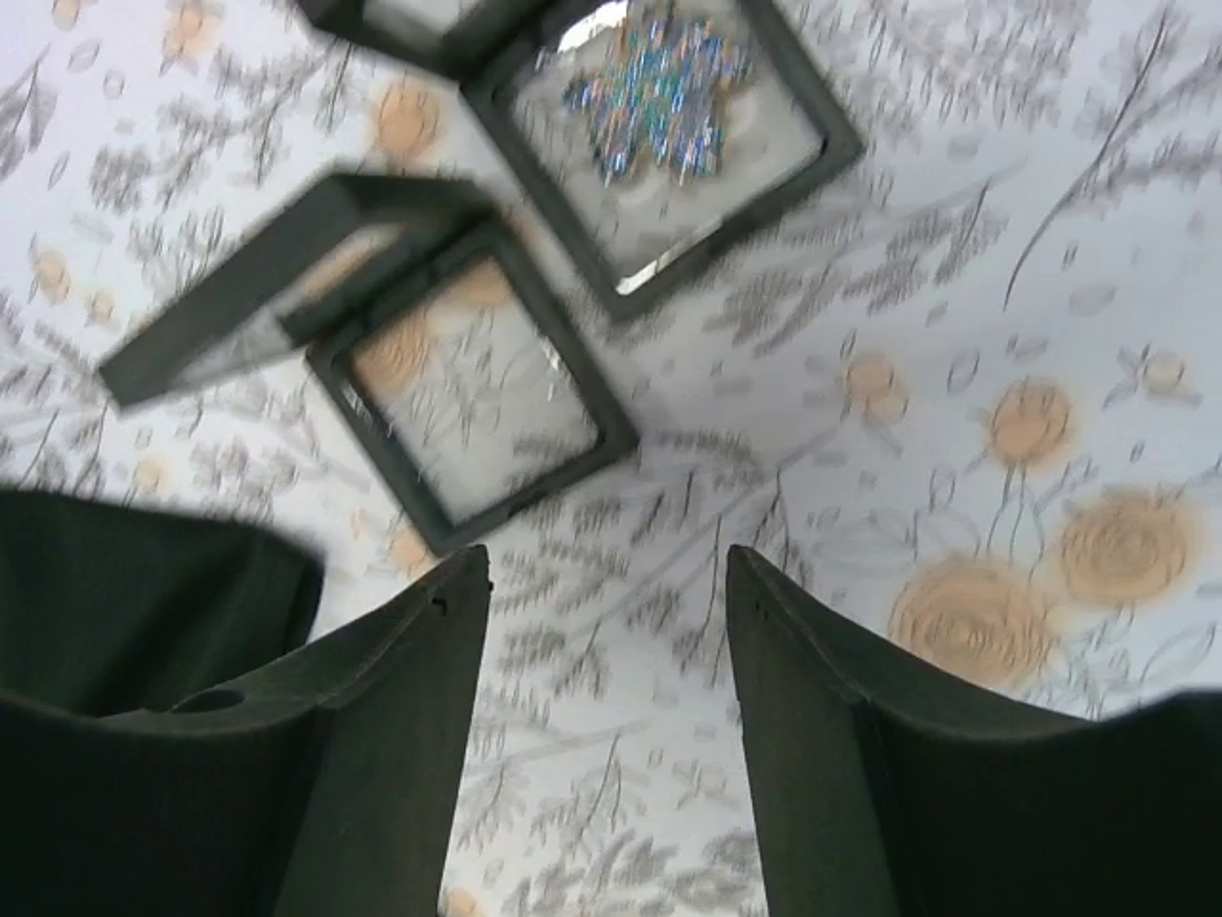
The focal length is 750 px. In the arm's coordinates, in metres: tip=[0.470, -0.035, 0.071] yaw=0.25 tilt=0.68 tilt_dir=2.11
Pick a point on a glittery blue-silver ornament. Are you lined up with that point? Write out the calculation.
Glittery blue-silver ornament: at (655, 100)
Spot straight below the gripper: (655, 491)
Offset right in the picture ≈ 0.000 m
Offset up in the picture ≈ 0.098 m
Picture right, in the arm's axes = (cos(yaw), sin(yaw)) = (cos(0.25), sin(0.25)) = (0.969, 0.247)
Picture up, in the arm's axes = (-sin(yaw), cos(yaw)) = (-0.247, 0.969)
Move = offset right * picture right + offset up * picture up = 0.000 * (0.969, 0.247) + 0.098 * (-0.247, 0.969) = (-0.024, 0.095) m
New position = tip + move = (0.470, -0.035) + (-0.024, 0.095) = (0.446, 0.060) m
Distance to move = sqrt((-0.024)^2 + 0.095^2) = 0.098 m
Lined up (within 0.02 m)? 0.098 >= 0.02, so no
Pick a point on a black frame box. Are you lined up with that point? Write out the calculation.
Black frame box: at (638, 237)
Spot straight below the gripper: (655, 491)
Offset right in the picture ≈ -0.005 m
Offset up in the picture ≈ 0.066 m
Picture right, in the arm's axes = (cos(yaw), sin(yaw)) = (cos(0.25), sin(0.25)) = (0.969, 0.247)
Picture up, in the arm's axes = (-sin(yaw), cos(yaw)) = (-0.247, 0.969)
Move = offset right * picture right + offset up * picture up = -0.005 * (0.969, 0.247) + 0.066 * (-0.247, 0.969) = (-0.021, 0.063) m
New position = tip + move = (0.470, -0.035) + (-0.021, 0.063) = (0.449, 0.028) m
Distance to move = sqrt((-0.021)^2 + 0.063^2) = 0.066 m
Lined up (within 0.02 m)? 0.066 >= 0.02, so no
